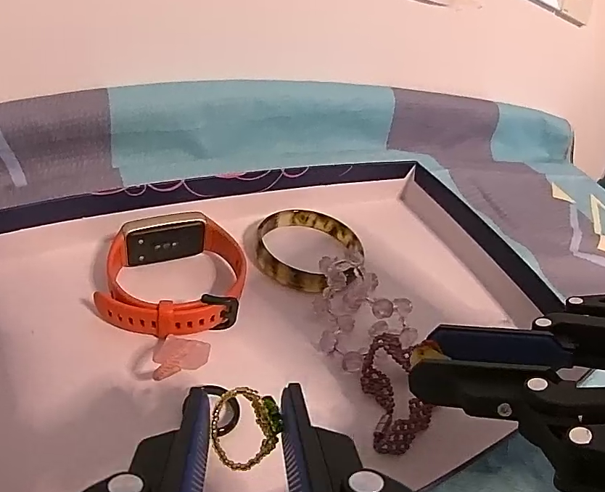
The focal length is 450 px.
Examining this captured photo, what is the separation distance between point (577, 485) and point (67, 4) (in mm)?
355

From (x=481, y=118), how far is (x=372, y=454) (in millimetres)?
422

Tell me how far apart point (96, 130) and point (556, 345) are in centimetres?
30.0

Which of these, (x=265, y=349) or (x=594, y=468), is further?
(x=265, y=349)

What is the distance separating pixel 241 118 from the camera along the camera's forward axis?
0.335m

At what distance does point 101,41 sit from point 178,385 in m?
0.242

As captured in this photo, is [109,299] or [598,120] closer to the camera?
[109,299]

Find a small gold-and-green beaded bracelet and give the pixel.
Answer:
(238, 459)

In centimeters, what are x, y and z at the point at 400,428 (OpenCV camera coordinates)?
(4.3, 7.5, 17.3)

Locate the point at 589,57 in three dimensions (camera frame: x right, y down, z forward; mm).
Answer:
(443, -291, 531)

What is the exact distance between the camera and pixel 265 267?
228mm

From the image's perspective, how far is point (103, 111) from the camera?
0.279m

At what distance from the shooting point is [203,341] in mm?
183

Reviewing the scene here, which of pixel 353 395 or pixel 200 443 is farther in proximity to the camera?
pixel 353 395

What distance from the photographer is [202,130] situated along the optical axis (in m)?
0.324

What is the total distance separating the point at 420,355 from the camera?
163 mm

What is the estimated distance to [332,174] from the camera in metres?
0.280

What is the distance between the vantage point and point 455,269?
27.2 centimetres
